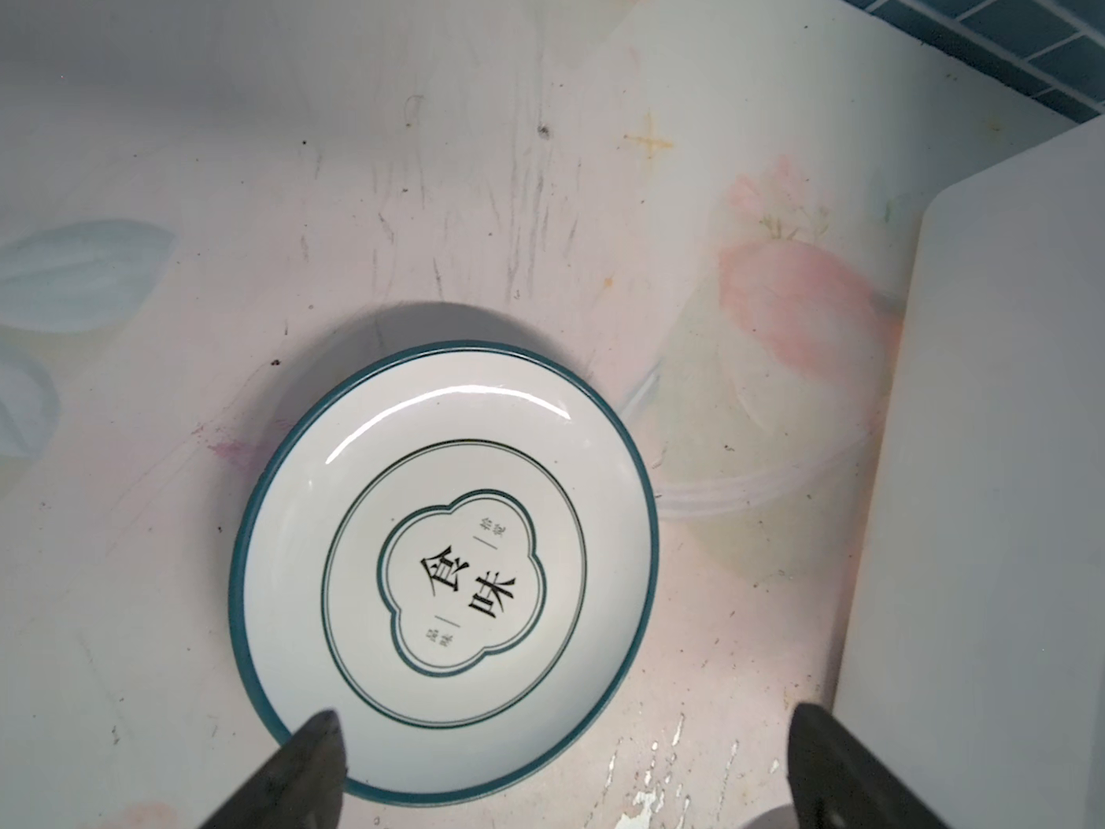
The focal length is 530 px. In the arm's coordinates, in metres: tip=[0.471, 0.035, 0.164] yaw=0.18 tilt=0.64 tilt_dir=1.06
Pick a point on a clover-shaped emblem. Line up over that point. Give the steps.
Clover-shaped emblem: at (451, 571)
Spot straight below the gripper: (408, 558)
Gap right in the image ≈ 0.019 m
Gap up in the image ≈ -0.008 m
Image right, in the arm's axes = (cos(yaw), sin(yaw)) = (cos(0.18), sin(0.18)) = (0.984, 0.179)
Image up, in the arm's axes = (-sin(yaw), cos(yaw)) = (-0.179, 0.984)
Move = gap right * image right + gap up * image up = 0.019 * (0.984, 0.179) + (-0.008) * (-0.179, 0.984) = (0.020, -0.004) m
Target = tip + move = (0.471, 0.035) + (0.020, -0.004) = (0.491, 0.031) m
Distance to move = sqrt(0.020^2 + (-0.004)^2) = 0.02040 m
Already lined up (within 0.02 m)? 0.02040 >= 0.02, so no
